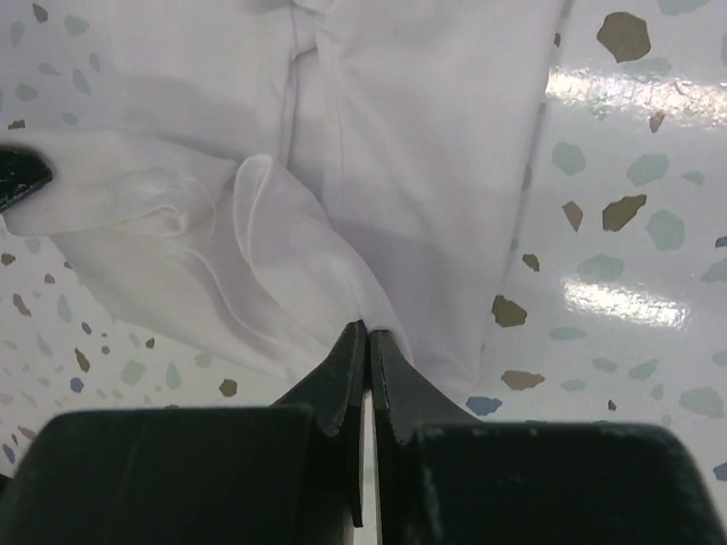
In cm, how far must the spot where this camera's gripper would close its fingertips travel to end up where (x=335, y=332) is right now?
1.3

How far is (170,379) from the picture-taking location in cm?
30.9

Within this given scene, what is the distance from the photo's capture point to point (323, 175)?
0.227 meters

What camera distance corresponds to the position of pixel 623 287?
20.5 centimetres

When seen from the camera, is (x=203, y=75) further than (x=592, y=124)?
Yes

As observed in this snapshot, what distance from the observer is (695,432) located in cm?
21.6

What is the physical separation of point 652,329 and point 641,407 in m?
0.042

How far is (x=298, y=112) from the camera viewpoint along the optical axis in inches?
8.81

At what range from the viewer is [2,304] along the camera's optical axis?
1.108 ft

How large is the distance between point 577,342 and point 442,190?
0.100m

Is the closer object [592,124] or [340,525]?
[340,525]

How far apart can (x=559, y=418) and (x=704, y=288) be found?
0.689 feet

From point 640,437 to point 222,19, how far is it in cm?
25.3

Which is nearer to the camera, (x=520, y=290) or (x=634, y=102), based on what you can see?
(x=634, y=102)

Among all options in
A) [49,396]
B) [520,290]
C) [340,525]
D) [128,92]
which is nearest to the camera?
[340,525]

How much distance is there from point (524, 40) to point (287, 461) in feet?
0.666

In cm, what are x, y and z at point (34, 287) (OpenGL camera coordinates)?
(-24.6, -0.6, -32.1)

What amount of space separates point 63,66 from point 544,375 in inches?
12.57

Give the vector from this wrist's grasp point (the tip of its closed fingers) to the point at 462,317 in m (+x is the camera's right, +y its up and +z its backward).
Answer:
(0.047, -0.001, -0.074)

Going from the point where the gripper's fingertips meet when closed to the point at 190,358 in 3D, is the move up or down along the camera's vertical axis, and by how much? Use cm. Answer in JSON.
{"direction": "down", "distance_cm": 3.5}

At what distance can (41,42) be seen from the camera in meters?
0.254

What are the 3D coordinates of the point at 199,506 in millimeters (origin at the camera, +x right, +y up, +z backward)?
(-11, -15, -29)

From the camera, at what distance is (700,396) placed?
0.210 meters

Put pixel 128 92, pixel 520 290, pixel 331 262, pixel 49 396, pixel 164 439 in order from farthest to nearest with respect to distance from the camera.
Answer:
pixel 49 396
pixel 128 92
pixel 520 290
pixel 331 262
pixel 164 439

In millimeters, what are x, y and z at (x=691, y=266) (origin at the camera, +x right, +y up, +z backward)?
(140, 6, -194)

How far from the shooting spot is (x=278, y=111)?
0.226 metres

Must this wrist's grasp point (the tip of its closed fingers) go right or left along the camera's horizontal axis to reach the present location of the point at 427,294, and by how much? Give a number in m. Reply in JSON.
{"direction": "right", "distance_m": 0.029}
